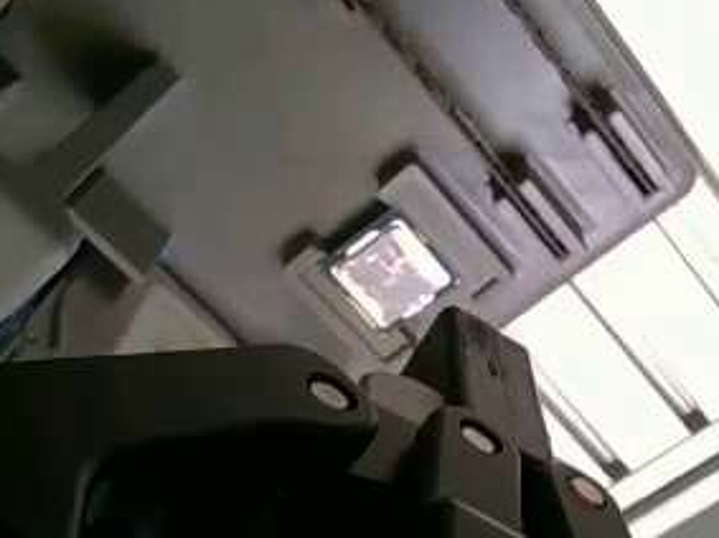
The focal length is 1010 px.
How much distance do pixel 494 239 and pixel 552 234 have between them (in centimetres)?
2.8

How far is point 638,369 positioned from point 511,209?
0.10 meters

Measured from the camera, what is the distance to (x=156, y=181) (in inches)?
14.41

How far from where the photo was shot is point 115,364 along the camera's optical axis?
0.10 metres

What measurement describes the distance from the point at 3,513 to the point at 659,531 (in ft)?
1.28

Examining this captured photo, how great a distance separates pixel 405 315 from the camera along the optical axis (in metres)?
0.37

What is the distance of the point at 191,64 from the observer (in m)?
0.35

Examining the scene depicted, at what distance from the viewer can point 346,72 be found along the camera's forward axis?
13.55 inches

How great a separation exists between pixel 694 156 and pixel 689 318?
0.07m

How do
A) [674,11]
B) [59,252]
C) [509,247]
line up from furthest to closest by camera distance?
1. [509,247]
2. [674,11]
3. [59,252]

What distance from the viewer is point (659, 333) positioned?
1.258 ft

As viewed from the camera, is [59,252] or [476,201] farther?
[476,201]

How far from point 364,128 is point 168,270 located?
0.09 metres

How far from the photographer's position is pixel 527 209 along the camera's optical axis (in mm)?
338

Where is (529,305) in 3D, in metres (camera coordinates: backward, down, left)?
(-0.374, 0.014, -0.064)

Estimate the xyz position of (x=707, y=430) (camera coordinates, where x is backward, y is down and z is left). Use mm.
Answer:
(-399, 66, -143)

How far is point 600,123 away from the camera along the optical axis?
1.059ft

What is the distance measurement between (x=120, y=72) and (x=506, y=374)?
0.779ft

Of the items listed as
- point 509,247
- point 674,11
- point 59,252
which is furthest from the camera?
point 509,247

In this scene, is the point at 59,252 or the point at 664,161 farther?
the point at 664,161

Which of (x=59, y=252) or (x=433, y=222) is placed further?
(x=433, y=222)

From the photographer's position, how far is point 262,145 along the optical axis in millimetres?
357

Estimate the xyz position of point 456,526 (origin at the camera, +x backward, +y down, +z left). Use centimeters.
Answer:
(-9.4, 2.5, -0.9)
